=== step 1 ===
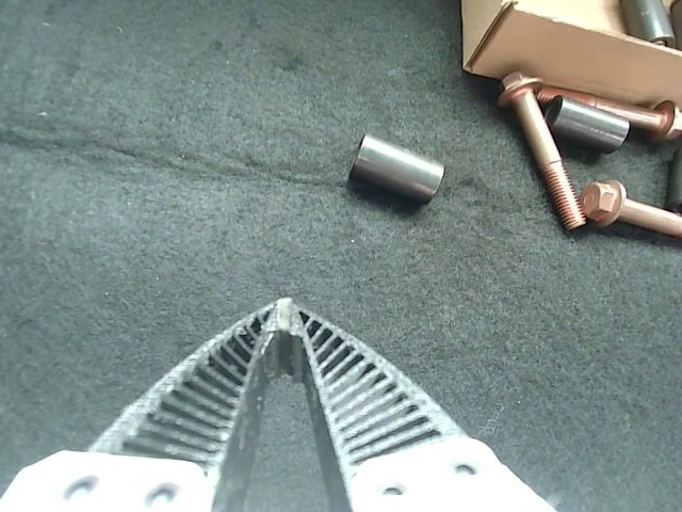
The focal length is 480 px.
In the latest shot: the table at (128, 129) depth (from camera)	17.8cm
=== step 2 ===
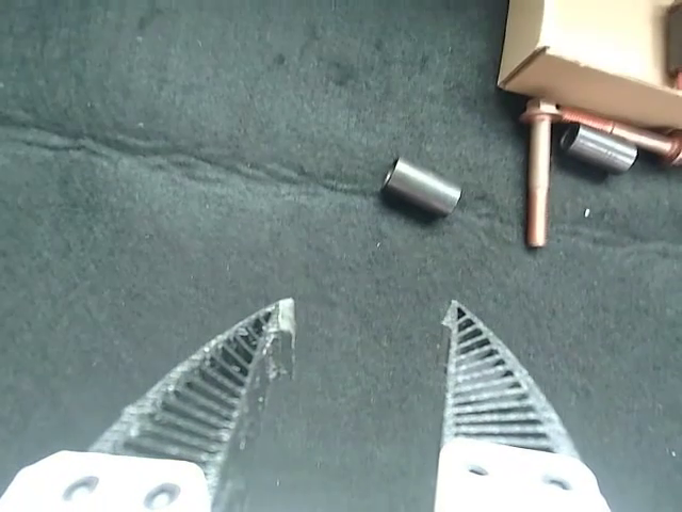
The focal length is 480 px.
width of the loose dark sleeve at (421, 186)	1.6cm
